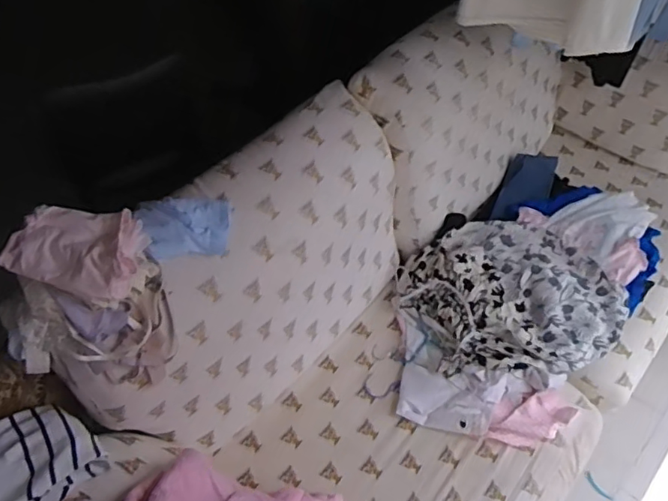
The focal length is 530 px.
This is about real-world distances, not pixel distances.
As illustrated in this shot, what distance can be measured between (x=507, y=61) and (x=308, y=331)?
93.7 cm

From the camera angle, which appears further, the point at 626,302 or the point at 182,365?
the point at 626,302

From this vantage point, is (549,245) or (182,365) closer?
(182,365)

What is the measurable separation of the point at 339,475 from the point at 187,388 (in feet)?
1.300

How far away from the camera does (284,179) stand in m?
1.117

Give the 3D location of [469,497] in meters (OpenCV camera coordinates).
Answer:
(0.291, 0.531, 1.129)

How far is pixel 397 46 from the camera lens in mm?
1361

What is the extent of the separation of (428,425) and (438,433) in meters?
0.028

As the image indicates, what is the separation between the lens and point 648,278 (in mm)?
1474

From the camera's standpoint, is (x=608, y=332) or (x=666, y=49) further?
(x=666, y=49)

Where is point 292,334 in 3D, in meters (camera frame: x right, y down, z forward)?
(-0.097, 0.192, 1.211)

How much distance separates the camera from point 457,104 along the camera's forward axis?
54.60 inches

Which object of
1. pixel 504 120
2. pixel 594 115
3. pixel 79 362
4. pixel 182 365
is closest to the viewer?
pixel 79 362

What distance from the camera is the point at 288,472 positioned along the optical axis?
1161mm

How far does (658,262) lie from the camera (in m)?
1.522

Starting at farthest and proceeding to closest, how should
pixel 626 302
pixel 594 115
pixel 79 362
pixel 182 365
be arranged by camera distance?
pixel 594 115 > pixel 626 302 > pixel 182 365 > pixel 79 362

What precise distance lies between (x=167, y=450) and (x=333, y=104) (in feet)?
2.756

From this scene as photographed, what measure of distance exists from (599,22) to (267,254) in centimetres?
74.0

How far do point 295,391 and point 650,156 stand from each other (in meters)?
1.360

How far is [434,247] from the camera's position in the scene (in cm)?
149.1

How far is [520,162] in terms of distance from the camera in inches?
66.22

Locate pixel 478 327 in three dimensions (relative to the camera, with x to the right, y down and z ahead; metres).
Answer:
(0.359, 0.192, 1.330)

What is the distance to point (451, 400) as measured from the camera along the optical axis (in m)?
1.254
